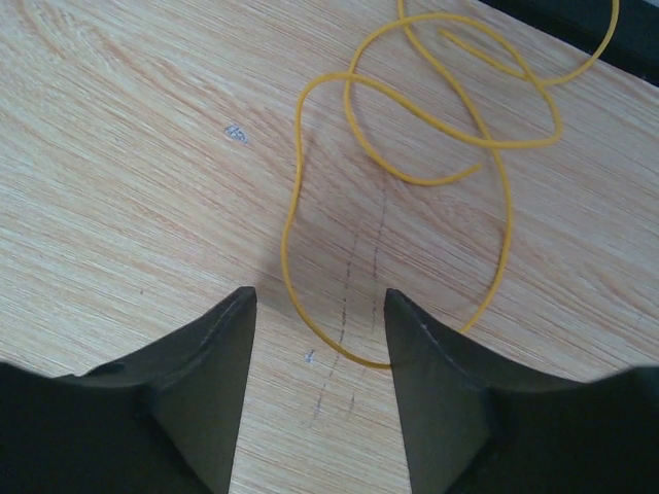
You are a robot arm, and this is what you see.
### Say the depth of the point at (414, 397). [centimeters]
Somewhere near 10.3 cm.

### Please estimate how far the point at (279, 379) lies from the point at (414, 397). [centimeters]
Around 7.3 cm, point to point.

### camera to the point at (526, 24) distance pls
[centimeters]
Its depth is about 15.5 cm.

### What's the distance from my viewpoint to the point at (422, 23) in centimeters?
Maybe 15.1 cm.

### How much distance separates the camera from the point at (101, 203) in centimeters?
Roughly 15.5 cm.

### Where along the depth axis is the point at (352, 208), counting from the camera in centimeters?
The depth is 15.6 cm.

